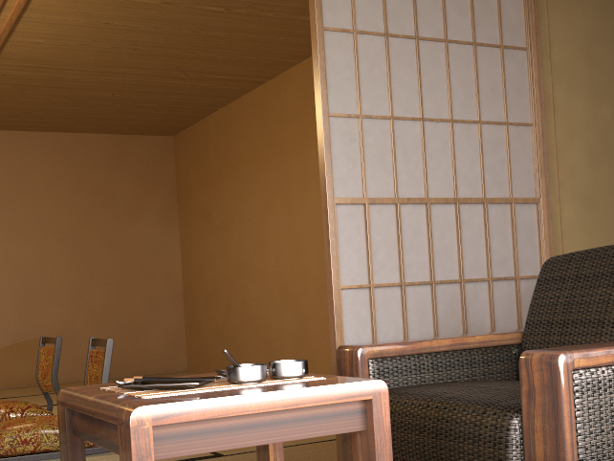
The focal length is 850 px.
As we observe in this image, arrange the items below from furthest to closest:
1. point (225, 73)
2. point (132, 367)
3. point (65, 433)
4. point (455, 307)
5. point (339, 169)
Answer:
1. point (132, 367)
2. point (225, 73)
3. point (455, 307)
4. point (339, 169)
5. point (65, 433)

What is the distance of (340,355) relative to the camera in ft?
8.10

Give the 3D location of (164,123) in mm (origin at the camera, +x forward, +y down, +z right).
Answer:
(8413, -1050, -1405)

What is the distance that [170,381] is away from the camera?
1.78 metres

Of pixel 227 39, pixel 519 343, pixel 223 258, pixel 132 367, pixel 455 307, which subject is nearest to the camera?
pixel 519 343

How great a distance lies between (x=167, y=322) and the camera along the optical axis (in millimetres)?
8773

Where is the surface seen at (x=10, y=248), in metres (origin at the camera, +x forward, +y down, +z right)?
(8.06, 0.17, -2.87)

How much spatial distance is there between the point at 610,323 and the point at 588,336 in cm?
8

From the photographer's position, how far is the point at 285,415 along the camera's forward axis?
1.59 meters

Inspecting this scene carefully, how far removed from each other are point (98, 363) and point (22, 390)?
3.82 m

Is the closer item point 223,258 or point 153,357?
point 223,258

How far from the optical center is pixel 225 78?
6.96 metres

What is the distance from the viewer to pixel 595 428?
1.78 metres

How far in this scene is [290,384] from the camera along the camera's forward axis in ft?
5.45

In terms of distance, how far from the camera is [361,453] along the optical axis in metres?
1.70

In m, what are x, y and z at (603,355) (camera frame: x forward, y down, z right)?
(1.81, 0.26, 0.62)

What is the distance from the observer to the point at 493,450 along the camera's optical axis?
6.15 feet

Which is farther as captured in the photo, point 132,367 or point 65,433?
point 132,367

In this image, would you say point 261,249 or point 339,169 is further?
point 261,249

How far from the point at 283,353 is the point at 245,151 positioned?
6.01 ft

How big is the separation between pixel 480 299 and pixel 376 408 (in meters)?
2.61

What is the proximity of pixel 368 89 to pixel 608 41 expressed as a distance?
1.03 m

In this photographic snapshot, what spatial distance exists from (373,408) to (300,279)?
16.5ft
